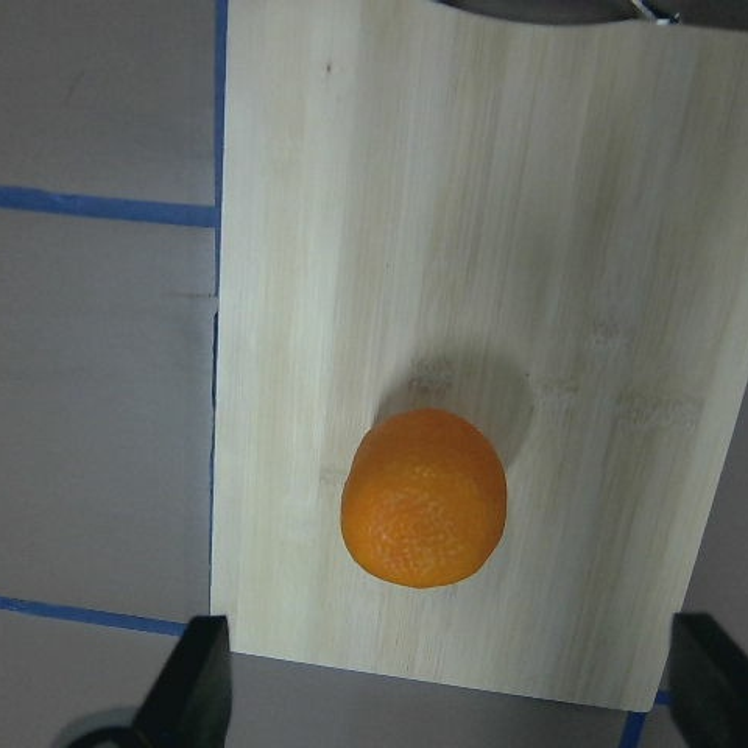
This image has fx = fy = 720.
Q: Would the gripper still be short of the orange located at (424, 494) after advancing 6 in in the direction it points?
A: No.
